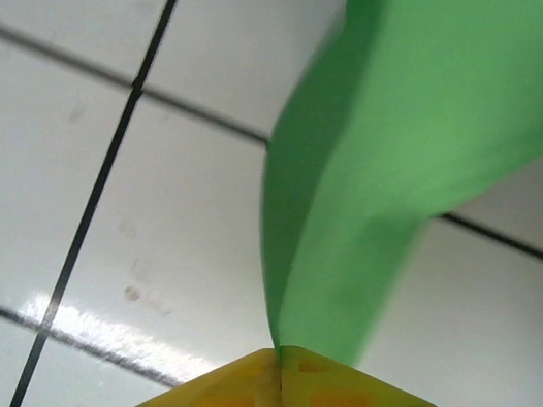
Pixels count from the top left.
- What's the depth of the spot at pixel 507,44 in this frame (centimetres)? A rough figure will do. Format: JSON
- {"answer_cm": 15}
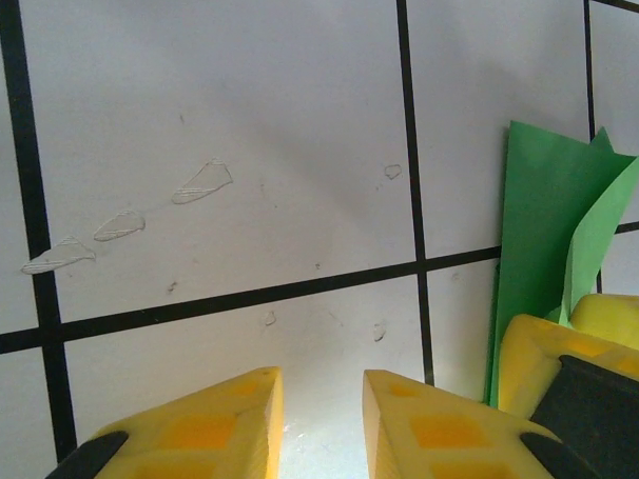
- What's the depth of the spot at pixel 600,225 in this frame (centimetres)? A rough figure will do. Format: JSON
- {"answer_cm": 17}
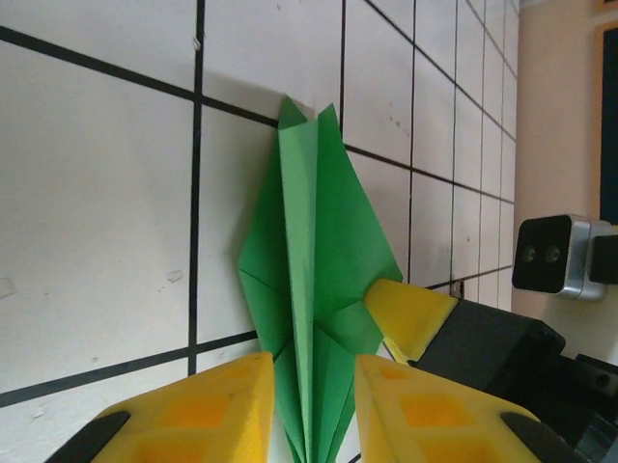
- What's the depth of the spot at pixel 484,293 in this frame (centimetres)? A rough figure will do. Format: JSON
- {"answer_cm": 48}
